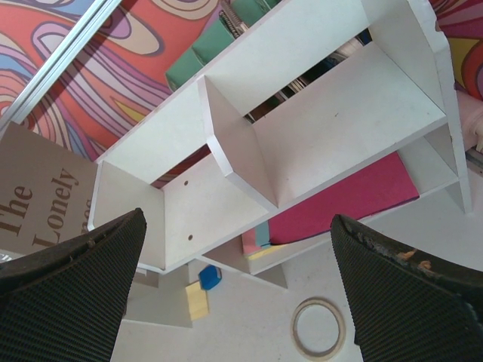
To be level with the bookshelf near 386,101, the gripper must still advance 18.3 centimetres.
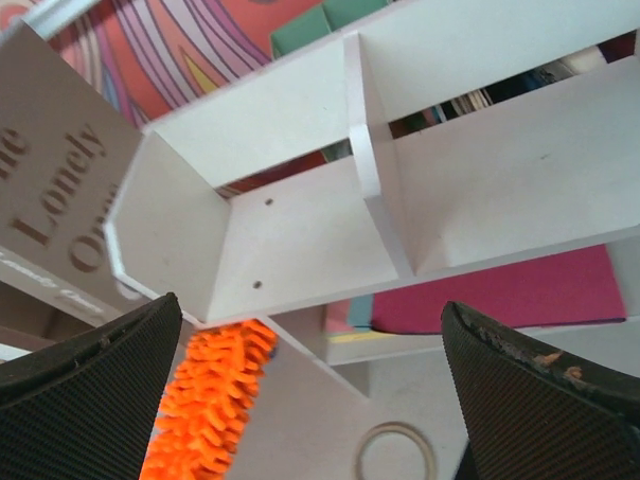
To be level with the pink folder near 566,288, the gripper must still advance 12.6 centimetres.
